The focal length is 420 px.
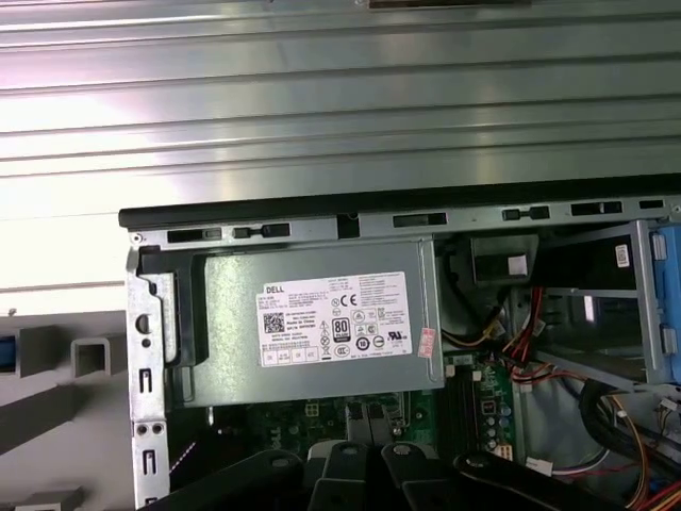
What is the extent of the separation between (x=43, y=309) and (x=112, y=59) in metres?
0.234

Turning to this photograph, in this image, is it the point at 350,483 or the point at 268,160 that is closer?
the point at 350,483

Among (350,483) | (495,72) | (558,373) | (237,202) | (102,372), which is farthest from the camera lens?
(495,72)

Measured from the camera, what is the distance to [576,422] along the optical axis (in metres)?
0.366

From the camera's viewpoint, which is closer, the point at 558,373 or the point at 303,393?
the point at 303,393

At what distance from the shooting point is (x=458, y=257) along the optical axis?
1.205ft

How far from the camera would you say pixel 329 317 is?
21.5cm

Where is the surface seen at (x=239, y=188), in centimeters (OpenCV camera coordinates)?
(-9.0, -6.5, 37.8)

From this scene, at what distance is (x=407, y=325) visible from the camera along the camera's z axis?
0.709 ft

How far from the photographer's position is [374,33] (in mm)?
388

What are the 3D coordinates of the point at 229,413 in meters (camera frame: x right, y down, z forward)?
(-0.089, 0.122, 0.336)

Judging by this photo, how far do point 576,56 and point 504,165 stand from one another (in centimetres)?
12.7

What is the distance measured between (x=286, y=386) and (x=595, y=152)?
14.03 inches

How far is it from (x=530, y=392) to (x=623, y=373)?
0.434 ft

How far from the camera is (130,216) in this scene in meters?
0.201

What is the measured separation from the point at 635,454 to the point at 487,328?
0.147 m

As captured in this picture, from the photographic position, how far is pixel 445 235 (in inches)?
8.70

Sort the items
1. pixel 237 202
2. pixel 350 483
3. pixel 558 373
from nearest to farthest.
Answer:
pixel 350 483, pixel 237 202, pixel 558 373

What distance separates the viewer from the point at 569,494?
8.8 centimetres

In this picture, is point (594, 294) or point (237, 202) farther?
point (594, 294)

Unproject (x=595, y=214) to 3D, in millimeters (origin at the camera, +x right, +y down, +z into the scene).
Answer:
(130, -24, 213)

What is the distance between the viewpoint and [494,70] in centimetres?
38.9

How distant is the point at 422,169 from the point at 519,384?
0.677 feet
